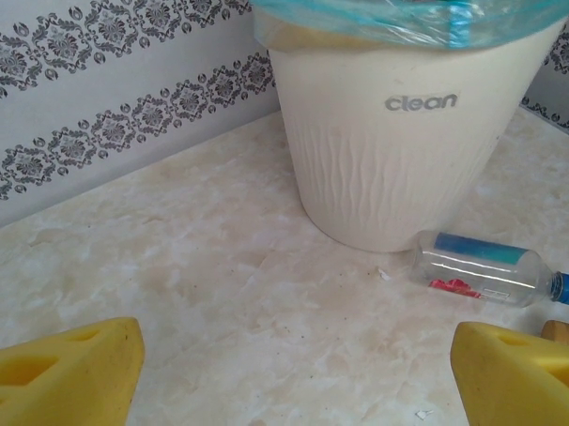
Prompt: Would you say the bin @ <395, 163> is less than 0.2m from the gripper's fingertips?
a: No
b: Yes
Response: a

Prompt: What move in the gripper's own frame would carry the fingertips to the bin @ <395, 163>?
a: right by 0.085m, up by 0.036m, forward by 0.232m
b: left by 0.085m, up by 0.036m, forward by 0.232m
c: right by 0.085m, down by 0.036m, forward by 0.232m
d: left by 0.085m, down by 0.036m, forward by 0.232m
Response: c

